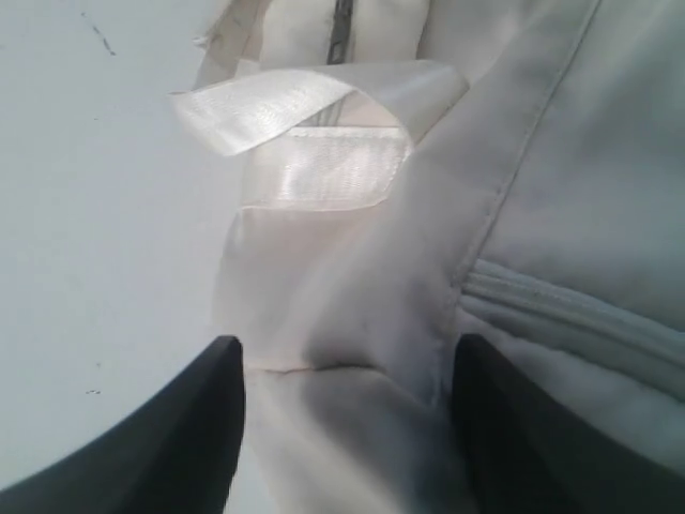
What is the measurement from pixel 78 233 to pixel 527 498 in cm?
30.7

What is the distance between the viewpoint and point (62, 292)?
1.031 ft

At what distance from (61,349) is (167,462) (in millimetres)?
273

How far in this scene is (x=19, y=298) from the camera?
321 mm

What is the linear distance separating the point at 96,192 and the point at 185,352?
0.116m

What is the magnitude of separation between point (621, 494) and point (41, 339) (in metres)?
0.326

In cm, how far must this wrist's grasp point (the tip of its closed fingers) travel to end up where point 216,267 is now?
18.8

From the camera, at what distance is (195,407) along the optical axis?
0.087 meters

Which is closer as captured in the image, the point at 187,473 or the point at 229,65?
the point at 187,473

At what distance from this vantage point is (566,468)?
0.069 metres

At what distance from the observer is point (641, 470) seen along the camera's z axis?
69 millimetres

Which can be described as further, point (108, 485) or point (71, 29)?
point (71, 29)

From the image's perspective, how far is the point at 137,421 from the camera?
0.269ft

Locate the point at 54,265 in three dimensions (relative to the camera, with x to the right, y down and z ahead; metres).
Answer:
(-0.172, 0.019, 0.320)

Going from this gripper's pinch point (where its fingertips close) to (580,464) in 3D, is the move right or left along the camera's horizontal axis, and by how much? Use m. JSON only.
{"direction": "right", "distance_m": 0.030}

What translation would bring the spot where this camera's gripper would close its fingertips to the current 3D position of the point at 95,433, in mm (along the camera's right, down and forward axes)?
(-136, 77, 172)

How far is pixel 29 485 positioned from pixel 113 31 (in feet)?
1.113

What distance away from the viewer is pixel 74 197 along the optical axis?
326mm

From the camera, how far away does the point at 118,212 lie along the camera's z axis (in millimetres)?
316

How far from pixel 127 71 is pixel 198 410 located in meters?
0.301

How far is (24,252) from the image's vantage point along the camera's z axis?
327mm

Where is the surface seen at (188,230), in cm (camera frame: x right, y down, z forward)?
(-8.7, -0.2, 30.2)

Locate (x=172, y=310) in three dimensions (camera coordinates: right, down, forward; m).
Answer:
(-0.094, 0.043, 0.295)

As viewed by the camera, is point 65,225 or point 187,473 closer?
point 187,473

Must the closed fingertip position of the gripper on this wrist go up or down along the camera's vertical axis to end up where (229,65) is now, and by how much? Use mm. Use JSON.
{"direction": "up", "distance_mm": 133}
